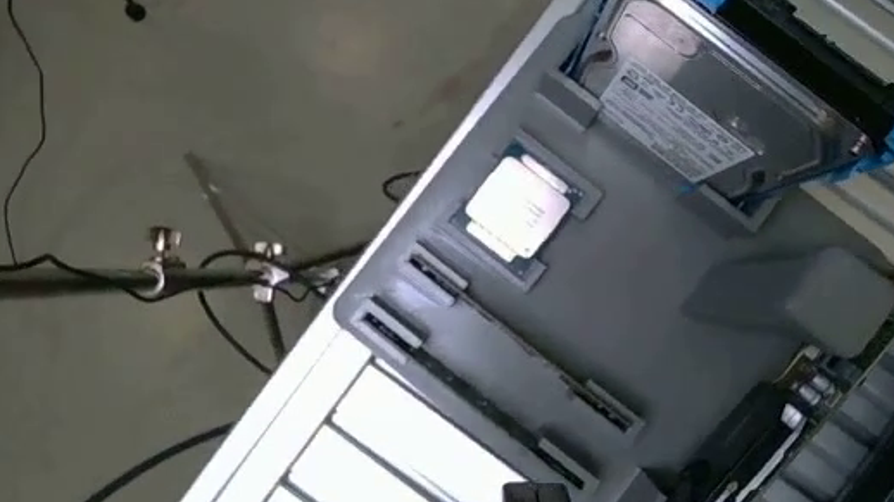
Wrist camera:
Is the grey parts tray at (691,294) closer to the image's left edge than to its right edge?
no
Which side of the grey parts tray at (691,294) do I nudge, right or left, so it ends up farther from the middle of the image?
left
